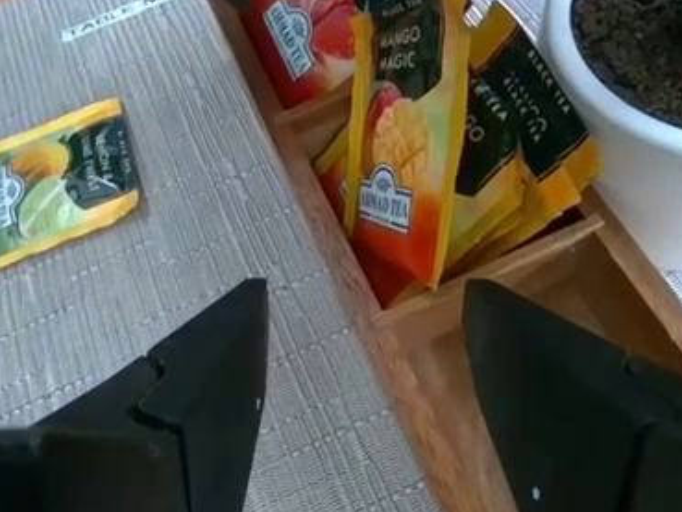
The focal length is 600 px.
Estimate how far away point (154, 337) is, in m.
0.222
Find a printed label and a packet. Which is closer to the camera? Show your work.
Printed label: at (385, 200), depth ≈ 17.2 cm
Packet: at (52, 178), depth ≈ 26.1 cm
Depths: 17.2 < 26.1
Closer to the camera: printed label
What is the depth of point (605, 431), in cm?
6.3
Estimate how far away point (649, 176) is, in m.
0.161
